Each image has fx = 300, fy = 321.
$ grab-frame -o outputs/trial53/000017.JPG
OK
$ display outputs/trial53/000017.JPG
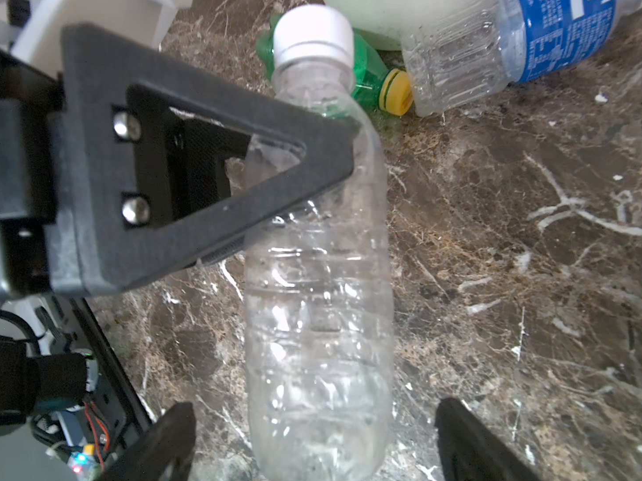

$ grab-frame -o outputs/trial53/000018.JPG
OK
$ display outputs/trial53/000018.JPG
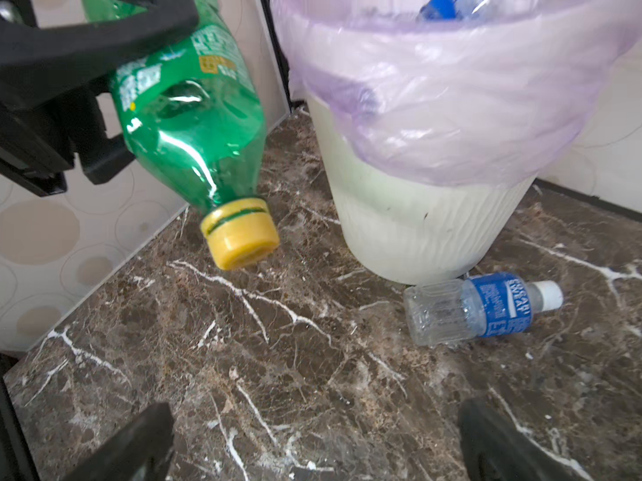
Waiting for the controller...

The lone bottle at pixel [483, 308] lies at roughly 311 mm from the camera.
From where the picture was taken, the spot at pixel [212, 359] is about 392 mm away.
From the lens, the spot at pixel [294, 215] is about 505 mm away.
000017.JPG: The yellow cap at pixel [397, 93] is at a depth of 242 mm.
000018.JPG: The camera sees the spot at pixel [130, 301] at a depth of 467 mm.
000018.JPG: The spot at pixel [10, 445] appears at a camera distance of 374 mm.
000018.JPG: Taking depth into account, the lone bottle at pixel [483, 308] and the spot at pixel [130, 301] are 501 mm apart.
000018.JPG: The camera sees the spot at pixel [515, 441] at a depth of 71 mm.
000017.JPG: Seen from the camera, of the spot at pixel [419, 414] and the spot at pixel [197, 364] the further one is the spot at pixel [197, 364].
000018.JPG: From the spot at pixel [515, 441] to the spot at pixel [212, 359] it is 389 mm.
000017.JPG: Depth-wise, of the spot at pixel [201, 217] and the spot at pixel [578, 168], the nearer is the spot at pixel [201, 217].
